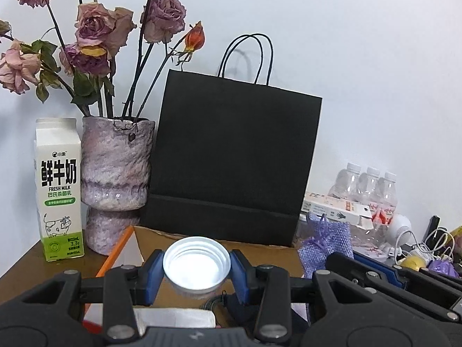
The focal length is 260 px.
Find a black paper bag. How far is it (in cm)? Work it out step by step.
Location: (232, 153)
Edges: (154, 147), (308, 175)
Apparent size = sqrt((308 - 154)^2 + (175 - 147)^2) = 157 px
Physical size: about 25.0 cm
Depth = focal length * physical size / apparent size = 260 * 25.0 / 157 = 41.4 cm
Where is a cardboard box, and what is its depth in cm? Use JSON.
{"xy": [341, 210], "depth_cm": 40.8}
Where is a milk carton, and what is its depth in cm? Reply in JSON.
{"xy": [58, 142], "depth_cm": 34.8}
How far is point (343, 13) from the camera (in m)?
0.42
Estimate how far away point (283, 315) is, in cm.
6.7
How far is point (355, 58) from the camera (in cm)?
44.7
